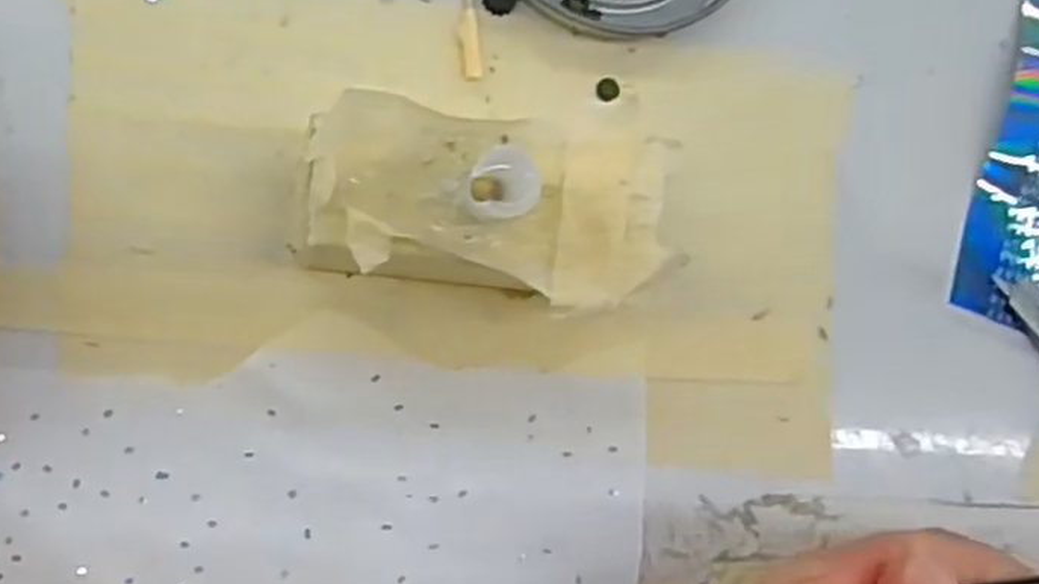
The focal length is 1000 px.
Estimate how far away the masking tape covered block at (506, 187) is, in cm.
22.9
